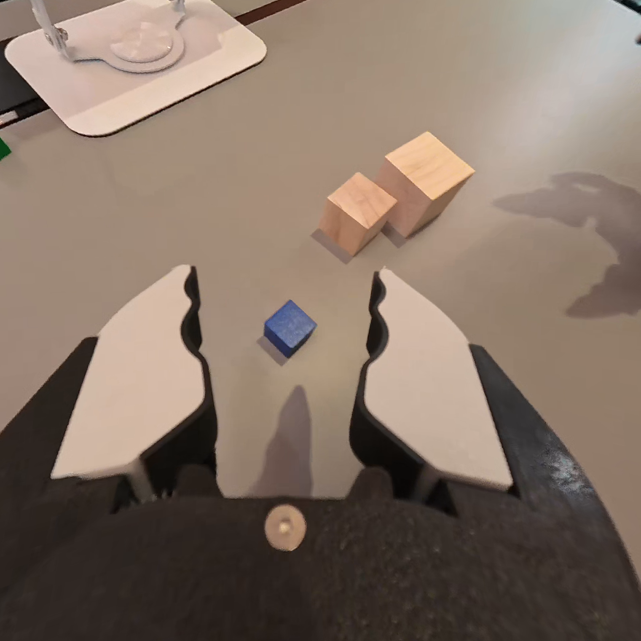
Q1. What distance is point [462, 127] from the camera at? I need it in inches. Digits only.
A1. 14.0

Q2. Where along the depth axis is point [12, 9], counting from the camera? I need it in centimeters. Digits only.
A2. 30.7

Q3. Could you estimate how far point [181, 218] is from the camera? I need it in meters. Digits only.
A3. 0.262

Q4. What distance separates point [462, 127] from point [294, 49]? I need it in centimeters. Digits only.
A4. 20.4

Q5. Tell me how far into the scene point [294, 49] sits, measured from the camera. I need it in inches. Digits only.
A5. 14.0

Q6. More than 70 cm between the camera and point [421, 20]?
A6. nope

